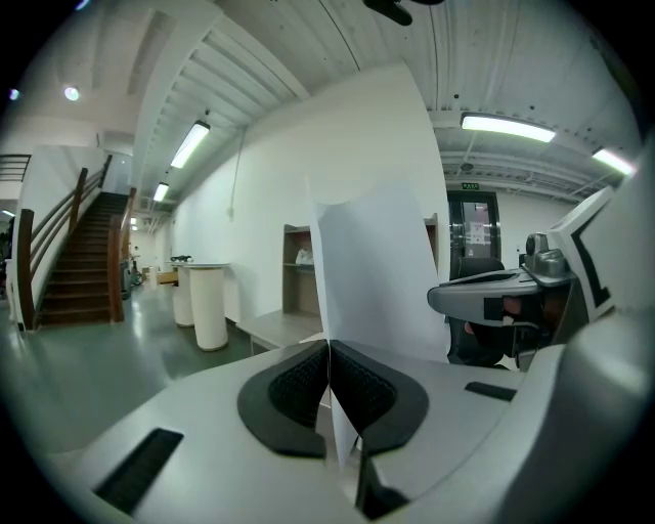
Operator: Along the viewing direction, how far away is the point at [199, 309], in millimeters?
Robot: Approximately 1034 millimeters.
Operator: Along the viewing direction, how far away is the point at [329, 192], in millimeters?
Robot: Approximately 1005 millimeters.
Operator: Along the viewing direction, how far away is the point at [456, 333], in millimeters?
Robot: Approximately 723 millimeters.
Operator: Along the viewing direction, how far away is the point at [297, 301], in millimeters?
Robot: Approximately 1104 millimeters.
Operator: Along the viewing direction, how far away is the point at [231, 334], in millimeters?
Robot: Approximately 1386 millimeters.
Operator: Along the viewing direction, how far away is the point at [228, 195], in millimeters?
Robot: Approximately 1660 millimeters.
